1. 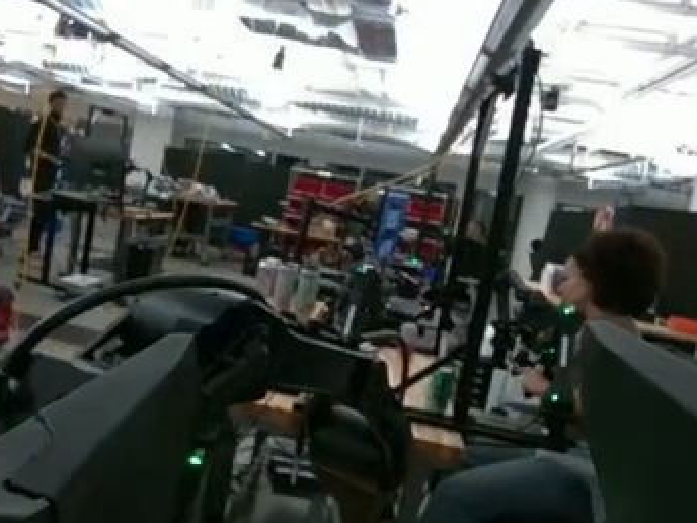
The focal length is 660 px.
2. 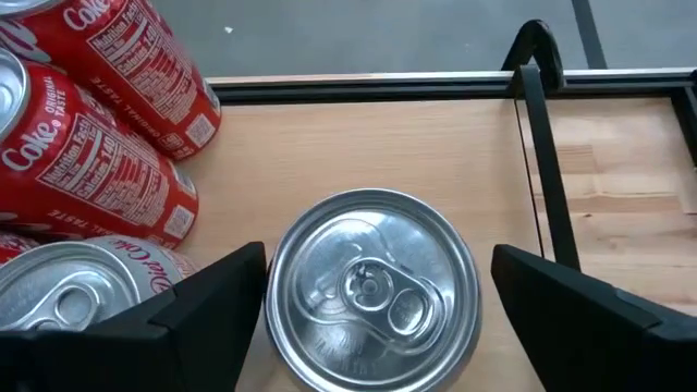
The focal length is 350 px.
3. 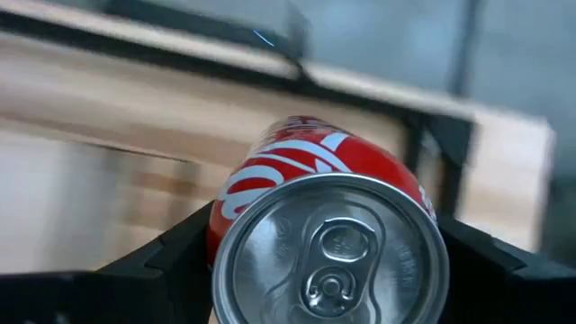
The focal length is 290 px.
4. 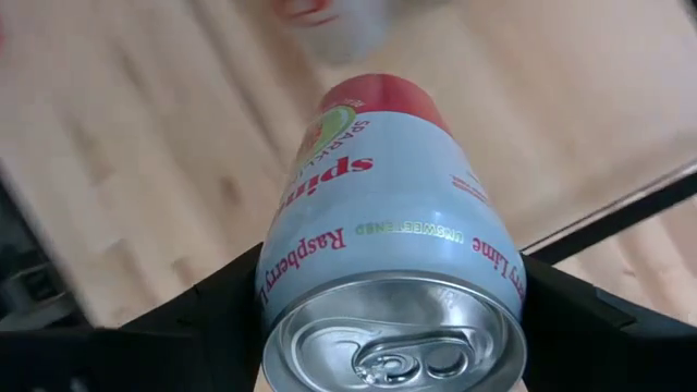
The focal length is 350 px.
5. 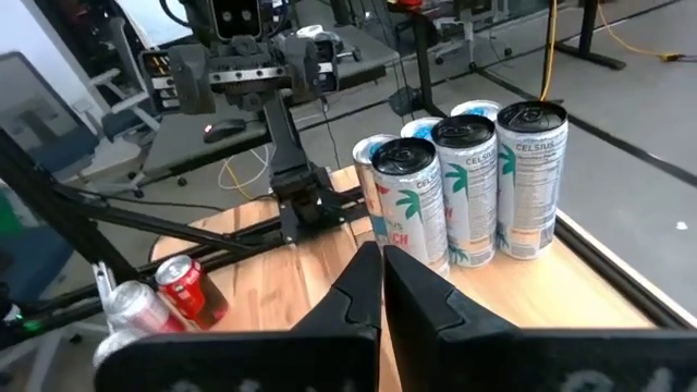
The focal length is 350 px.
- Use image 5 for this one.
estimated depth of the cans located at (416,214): 0.30 m
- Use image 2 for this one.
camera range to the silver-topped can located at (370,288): 0.09 m
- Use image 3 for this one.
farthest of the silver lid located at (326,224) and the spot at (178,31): The spot at (178,31)
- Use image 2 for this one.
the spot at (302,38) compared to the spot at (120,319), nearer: The spot at (120,319)
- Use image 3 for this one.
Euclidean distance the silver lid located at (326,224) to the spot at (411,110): 0.30 m
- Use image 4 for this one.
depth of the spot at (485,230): 0.08 m
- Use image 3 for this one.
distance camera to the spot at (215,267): 0.07 m
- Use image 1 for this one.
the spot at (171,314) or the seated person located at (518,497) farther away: The seated person located at (518,497)
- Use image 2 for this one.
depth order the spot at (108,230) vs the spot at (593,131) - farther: The spot at (593,131)
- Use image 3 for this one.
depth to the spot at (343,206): 0.07 m
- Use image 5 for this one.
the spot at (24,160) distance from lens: 0.50 m
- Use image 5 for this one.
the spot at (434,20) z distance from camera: 2.26 m
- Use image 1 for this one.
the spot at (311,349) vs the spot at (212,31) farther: The spot at (212,31)
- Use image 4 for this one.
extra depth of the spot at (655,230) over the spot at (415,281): 0.28 m
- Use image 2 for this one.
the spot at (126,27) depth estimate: 0.16 m
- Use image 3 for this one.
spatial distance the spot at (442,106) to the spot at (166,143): 0.31 m
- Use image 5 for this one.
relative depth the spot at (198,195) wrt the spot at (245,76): 2.15 m
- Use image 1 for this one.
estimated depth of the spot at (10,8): 5.17 m
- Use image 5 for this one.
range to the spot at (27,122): 2.37 m
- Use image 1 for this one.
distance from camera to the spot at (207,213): 5.83 m
